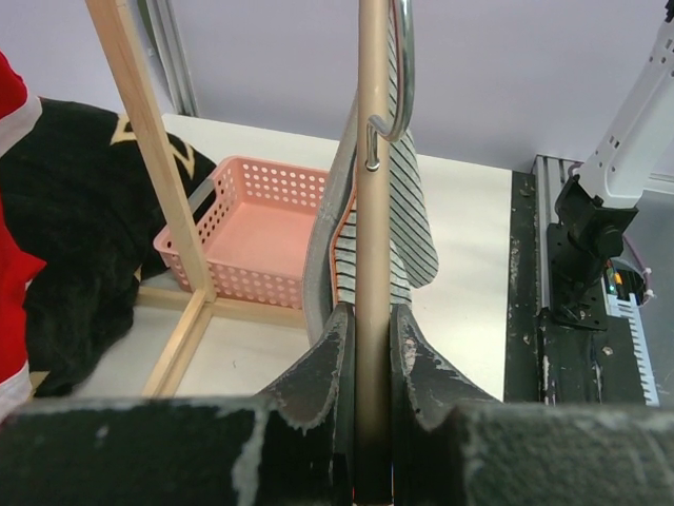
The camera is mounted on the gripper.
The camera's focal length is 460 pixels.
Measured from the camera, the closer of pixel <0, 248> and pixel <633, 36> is pixel <0, 248>.
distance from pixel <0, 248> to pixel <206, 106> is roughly 784 millimetres
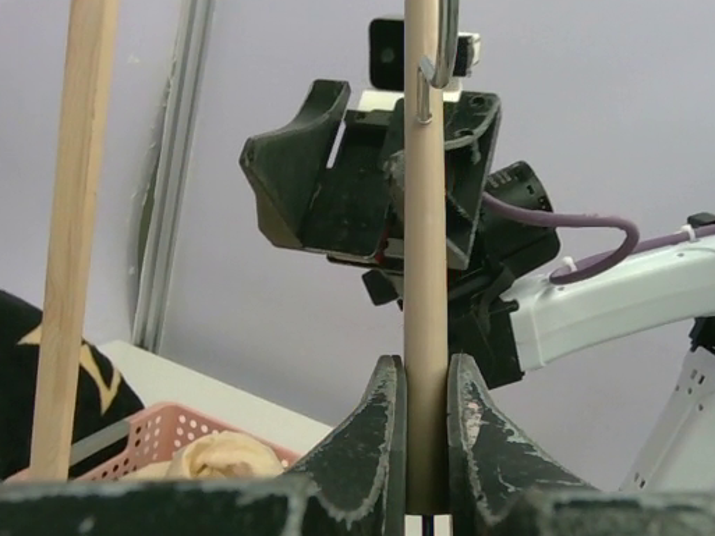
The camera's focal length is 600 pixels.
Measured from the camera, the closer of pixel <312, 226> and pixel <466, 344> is pixel <312, 226>.
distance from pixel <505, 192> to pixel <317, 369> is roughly 636 millimetres
